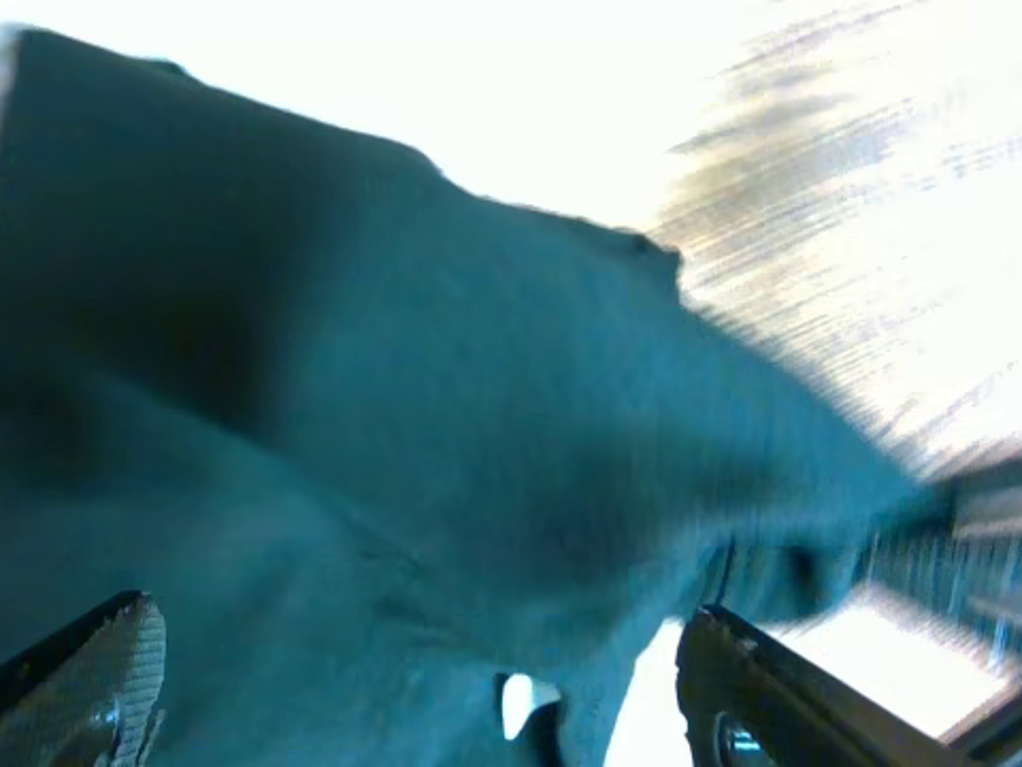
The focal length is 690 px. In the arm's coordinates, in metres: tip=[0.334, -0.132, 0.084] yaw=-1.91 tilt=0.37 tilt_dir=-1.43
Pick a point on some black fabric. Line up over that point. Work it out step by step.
Black fabric: at (354, 412)
Going straight down, the gripper lands at: (308, 421)
Gap right in the picture ≈ 0.011 m
Gap up in the picture ≈ 0.002 m
Picture right, in the arm's axes = (cos(yaw), sin(yaw)) = (cos(-1.91), sin(-1.91)) = (-0.333, -0.943)
Picture up, in the arm's axes = (-sin(yaw), cos(yaw)) = (0.943, -0.333)
Move = gap right * picture right + gap up * picture up = 0.011 * (-0.333, -0.943) + 0.002 * (0.943, -0.333) = (-0.002, -0.011) m
New position = tip + move = (0.334, -0.132) + (-0.002, -0.011) = (0.332, -0.143) m
Length of the move = sqrt((-0.002)^2 + (-0.011)^2) = 0.011 m
Lined up before moving (within 0.02 m)? 0.011 < 0.02, so yes
